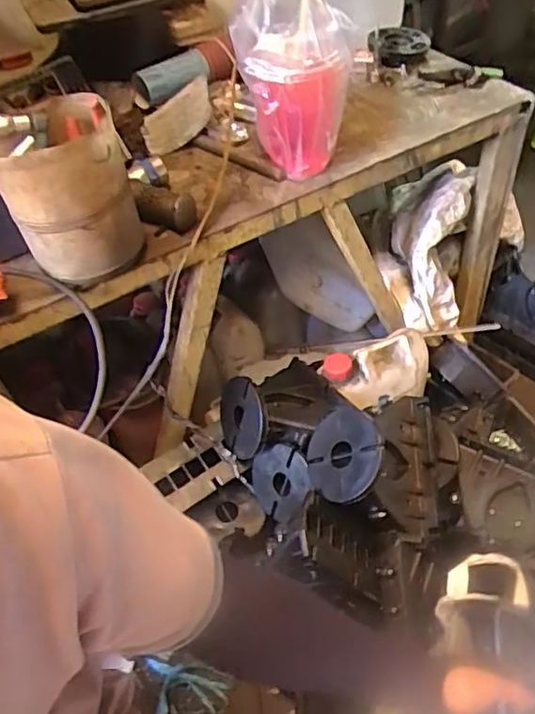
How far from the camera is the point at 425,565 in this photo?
30.03 inches

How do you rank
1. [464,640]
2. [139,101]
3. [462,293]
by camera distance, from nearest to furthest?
1. [464,640]
2. [139,101]
3. [462,293]

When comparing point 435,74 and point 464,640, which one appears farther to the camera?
point 435,74

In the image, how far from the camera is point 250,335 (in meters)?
1.056

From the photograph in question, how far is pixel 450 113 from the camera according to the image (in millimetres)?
881

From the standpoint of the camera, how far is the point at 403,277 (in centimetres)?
106.9

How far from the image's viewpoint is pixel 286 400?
0.915 meters

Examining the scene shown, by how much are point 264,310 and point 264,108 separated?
1.310 feet

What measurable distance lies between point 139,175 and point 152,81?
0.245 metres

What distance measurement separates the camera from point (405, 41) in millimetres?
1020

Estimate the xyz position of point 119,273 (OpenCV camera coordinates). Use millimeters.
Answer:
(-171, -96, 706)

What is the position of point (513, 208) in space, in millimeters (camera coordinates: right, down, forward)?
(443, -265, 1067)

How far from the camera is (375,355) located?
0.980m

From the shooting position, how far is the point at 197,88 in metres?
0.914

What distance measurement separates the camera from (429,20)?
7.337ft

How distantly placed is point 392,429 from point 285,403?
17.3 centimetres

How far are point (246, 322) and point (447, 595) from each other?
554 millimetres

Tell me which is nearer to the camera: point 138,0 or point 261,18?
point 261,18

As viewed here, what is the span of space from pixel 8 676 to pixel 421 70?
100.0 centimetres

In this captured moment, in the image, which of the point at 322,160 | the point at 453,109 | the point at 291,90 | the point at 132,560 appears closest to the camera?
the point at 132,560

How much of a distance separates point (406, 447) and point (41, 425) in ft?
2.112

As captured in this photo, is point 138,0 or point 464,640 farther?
point 138,0

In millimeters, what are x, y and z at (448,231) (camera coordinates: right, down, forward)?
(304, -208, 998)
